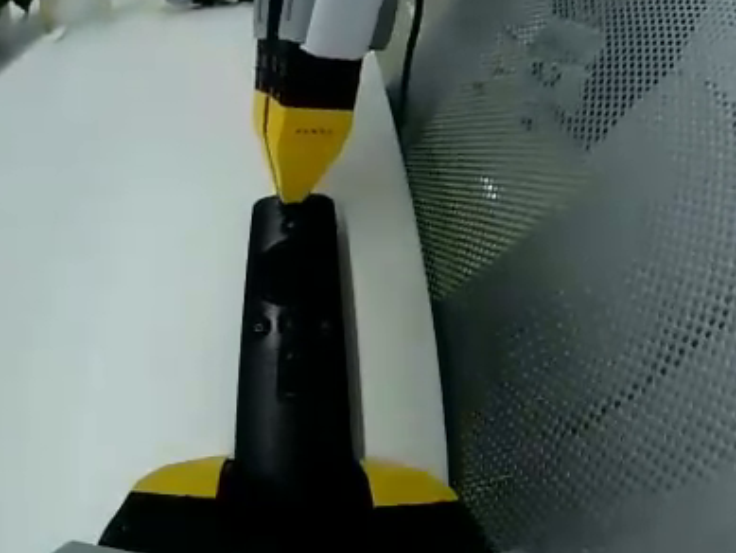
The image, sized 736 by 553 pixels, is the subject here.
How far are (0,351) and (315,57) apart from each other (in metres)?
0.179

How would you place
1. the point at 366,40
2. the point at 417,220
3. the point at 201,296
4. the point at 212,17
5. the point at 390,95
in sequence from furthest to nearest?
the point at 212,17 > the point at 390,95 > the point at 417,220 > the point at 201,296 > the point at 366,40

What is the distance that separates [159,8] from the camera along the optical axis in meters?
0.360

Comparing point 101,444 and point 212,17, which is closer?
point 101,444

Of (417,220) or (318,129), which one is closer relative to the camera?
(318,129)

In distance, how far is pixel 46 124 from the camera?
0.211 m

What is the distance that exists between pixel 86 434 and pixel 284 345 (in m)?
0.085

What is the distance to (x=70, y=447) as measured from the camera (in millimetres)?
108

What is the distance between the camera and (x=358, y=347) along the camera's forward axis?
15.0cm

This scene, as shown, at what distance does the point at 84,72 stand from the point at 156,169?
7.67 inches

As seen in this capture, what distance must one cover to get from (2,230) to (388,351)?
219mm

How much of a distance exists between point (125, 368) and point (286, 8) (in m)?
0.142

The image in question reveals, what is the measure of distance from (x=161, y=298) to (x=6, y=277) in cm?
9.5

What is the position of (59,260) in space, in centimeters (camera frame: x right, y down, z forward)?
(-14.8, -0.6, 15.1)

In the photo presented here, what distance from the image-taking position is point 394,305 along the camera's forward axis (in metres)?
0.163

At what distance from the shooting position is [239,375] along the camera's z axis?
13.4 centimetres

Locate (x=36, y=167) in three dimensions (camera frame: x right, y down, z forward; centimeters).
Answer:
(-21.0, -7.0, 18.5)

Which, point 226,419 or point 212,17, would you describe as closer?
point 226,419

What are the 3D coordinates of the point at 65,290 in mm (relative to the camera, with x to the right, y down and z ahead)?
(-136, 8, 144)

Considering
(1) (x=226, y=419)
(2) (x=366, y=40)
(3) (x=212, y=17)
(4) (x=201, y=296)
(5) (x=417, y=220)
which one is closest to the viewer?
(2) (x=366, y=40)

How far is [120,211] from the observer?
0.173 m

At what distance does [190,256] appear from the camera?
164 millimetres

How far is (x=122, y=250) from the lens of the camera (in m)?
0.160
